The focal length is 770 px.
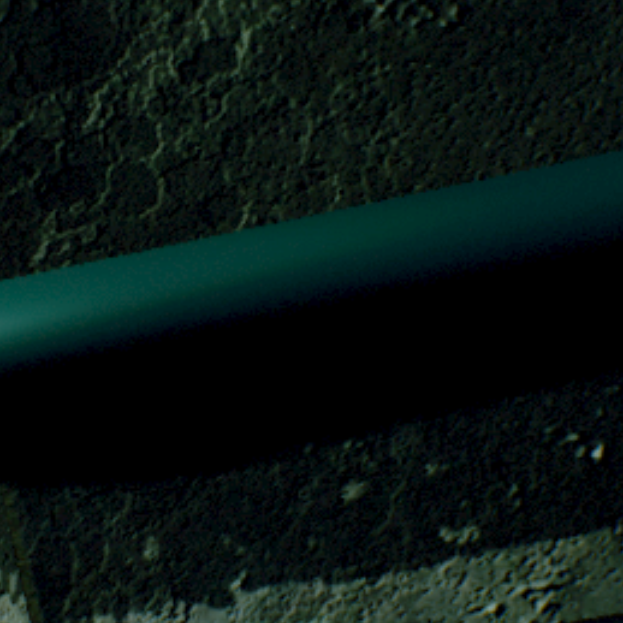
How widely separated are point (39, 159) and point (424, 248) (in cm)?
41

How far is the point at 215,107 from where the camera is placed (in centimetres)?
83

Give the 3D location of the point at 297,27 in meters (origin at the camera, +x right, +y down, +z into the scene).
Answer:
(-0.02, -0.31, 0.83)

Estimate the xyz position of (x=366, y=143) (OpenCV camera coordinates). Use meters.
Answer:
(0.05, -0.19, 0.87)

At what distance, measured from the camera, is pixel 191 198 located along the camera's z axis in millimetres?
839

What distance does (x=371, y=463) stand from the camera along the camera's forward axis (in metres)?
0.92

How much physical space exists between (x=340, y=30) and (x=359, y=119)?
0.32 ft

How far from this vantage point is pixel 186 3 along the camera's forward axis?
2.63 ft

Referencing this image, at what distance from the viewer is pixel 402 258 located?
2.51 feet

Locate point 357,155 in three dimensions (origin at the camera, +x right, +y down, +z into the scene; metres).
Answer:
(0.04, -0.17, 0.87)

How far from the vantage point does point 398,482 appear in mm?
932

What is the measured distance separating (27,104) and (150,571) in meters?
0.55

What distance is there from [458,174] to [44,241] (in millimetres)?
465

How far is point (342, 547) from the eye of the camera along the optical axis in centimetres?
93

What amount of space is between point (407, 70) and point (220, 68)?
0.20m

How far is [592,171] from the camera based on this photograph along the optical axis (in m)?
0.83

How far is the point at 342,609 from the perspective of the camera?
935 millimetres
